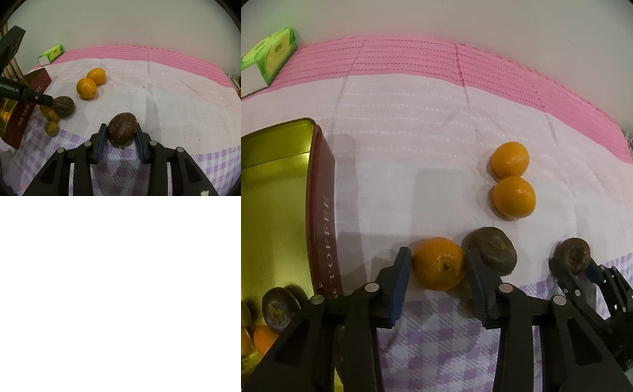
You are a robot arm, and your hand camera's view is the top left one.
Please compare the brown wrinkled fruit seen at x=122, y=129 and the point at x=64, y=150 and say which is nearer to the camera. Reply in plain English.
Answer: Going with the point at x=64, y=150.
Please compare the point at x=56, y=102 and the point at x=152, y=94 and say which is nearer to the camera. Reply in plain English.
Answer: Going with the point at x=56, y=102.
Please compare the point at x=155, y=66 and the point at x=105, y=95 and say which is nearer to the camera. Reply in plain English.
Answer: Going with the point at x=105, y=95.
Please compare the point at x=42, y=79 and the point at x=128, y=100 and say which is nearer to the camera. Reply in plain English.
Answer: Going with the point at x=128, y=100.
